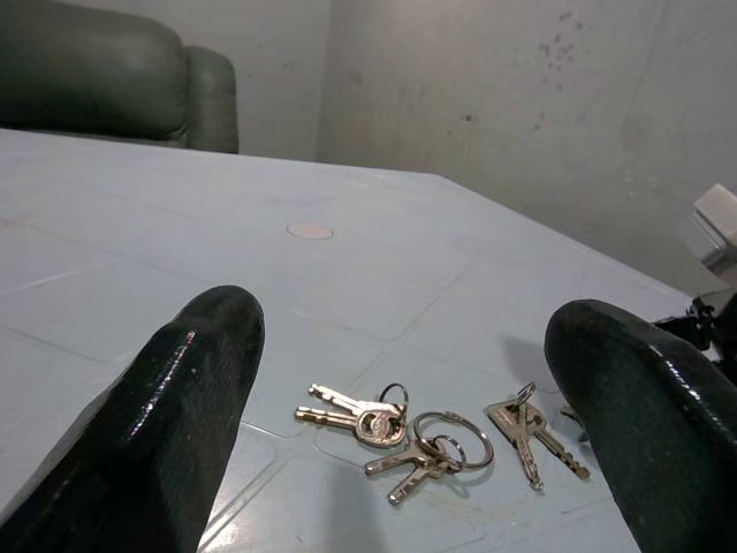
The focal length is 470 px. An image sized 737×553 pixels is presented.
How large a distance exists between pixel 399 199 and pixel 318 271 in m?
0.328

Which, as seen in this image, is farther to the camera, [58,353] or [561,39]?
[561,39]

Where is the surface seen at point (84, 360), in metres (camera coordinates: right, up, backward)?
(-0.155, -0.047, -0.242)

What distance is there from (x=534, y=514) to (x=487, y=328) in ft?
0.546

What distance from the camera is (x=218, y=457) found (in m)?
0.079

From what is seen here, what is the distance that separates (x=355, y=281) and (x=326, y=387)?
14.8cm

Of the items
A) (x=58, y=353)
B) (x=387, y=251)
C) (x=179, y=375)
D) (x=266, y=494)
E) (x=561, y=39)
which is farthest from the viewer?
(x=561, y=39)

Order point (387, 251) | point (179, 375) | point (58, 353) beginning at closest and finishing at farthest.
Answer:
point (179, 375) → point (58, 353) → point (387, 251)

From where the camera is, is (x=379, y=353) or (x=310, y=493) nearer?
(x=310, y=493)

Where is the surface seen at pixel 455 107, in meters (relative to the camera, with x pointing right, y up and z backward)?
(0.178, 0.374, -1.055)

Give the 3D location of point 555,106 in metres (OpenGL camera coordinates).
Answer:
(0.321, 0.298, -0.835)

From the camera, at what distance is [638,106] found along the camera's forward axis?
2.333ft

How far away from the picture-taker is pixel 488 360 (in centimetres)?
31.1

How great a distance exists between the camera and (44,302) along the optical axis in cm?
28.5

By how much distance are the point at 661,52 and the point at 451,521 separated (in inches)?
29.33

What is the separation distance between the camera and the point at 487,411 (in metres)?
0.258

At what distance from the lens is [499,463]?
0.738 ft

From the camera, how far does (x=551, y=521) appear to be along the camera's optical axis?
0.198 metres

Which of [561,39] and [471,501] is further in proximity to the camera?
[561,39]

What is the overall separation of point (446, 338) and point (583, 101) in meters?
0.650

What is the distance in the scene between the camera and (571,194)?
0.820 metres

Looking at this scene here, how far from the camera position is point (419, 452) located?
22.1cm

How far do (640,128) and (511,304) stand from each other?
0.487m
